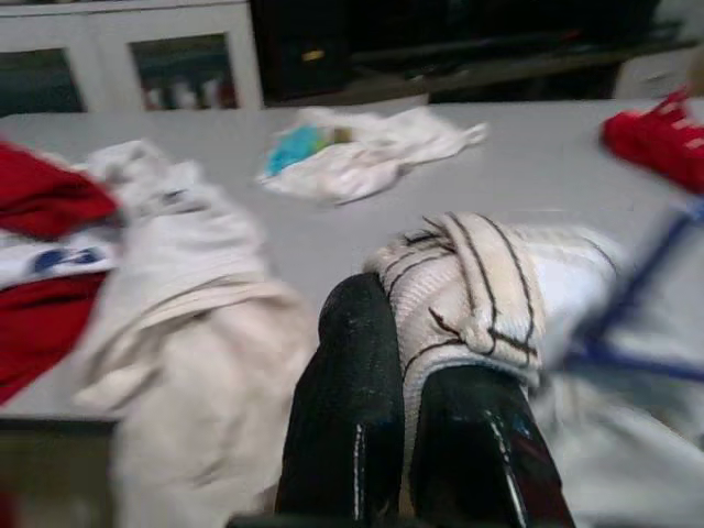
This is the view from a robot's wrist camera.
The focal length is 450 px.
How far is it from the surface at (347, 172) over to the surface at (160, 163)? My estimate is 203 millimetres.
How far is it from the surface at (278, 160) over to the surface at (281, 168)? My estimate is 20 millimetres.
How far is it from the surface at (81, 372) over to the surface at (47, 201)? My estimate is 132 millimetres.
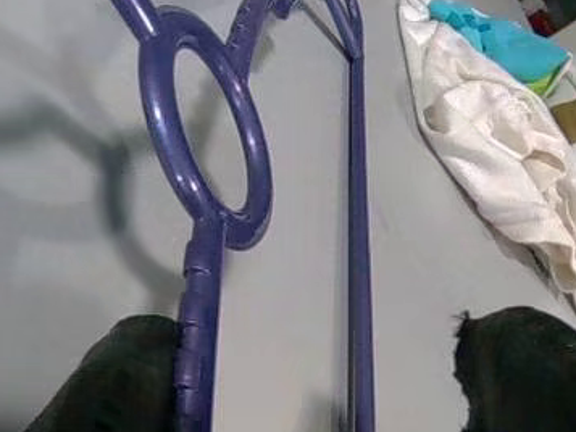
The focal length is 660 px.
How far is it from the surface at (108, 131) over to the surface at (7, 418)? My estimate is 70 millimetres.
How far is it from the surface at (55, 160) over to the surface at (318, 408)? My estimate is 83 millimetres.
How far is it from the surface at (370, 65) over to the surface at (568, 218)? My estimate is 139 millimetres.
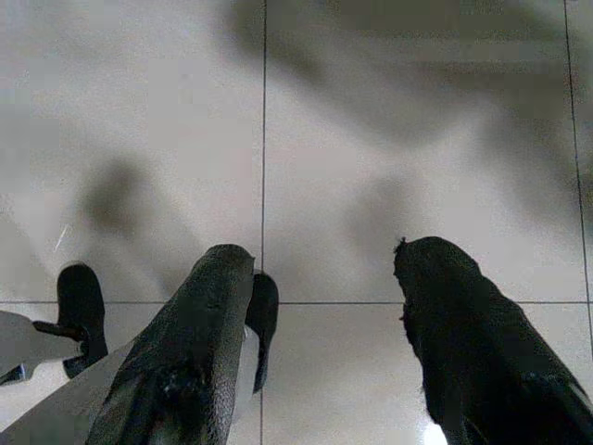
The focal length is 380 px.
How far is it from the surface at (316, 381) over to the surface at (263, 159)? My estimate is 386 millimetres.
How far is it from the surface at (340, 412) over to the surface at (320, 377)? My estimate is 65 millimetres.
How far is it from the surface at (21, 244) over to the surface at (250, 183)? My estimate is 406 millimetres.
